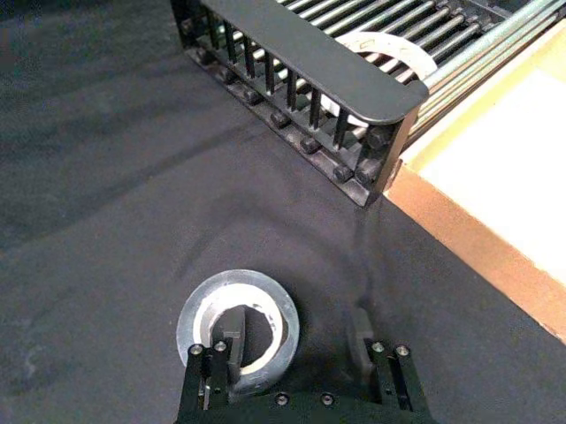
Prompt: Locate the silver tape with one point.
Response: (195,310)

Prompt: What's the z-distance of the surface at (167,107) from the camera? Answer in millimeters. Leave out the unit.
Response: 268

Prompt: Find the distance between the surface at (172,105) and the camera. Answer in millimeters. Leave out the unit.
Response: 269

